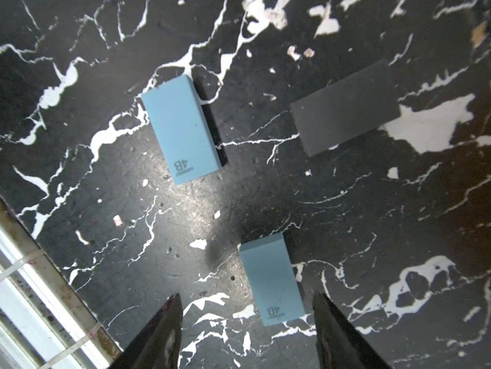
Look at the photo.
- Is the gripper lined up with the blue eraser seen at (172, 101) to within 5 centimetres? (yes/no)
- no
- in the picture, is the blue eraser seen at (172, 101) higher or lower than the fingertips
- higher
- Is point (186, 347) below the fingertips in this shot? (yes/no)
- yes
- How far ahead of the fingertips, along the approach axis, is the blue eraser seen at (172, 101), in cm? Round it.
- 4 centimetres
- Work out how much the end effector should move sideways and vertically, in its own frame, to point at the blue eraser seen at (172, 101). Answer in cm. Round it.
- 4 centimetres left and 8 centimetres up
